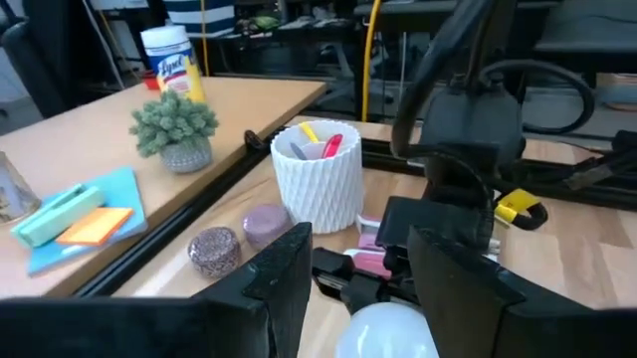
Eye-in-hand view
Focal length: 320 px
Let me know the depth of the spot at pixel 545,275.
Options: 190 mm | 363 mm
363 mm
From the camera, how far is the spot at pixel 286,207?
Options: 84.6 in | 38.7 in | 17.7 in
17.7 in
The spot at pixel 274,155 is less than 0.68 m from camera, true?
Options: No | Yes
Yes
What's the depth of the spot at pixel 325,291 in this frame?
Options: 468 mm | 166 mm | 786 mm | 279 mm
279 mm
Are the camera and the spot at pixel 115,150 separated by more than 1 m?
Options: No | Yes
No
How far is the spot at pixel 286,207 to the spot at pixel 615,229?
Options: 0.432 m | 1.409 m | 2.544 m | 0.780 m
0.432 m
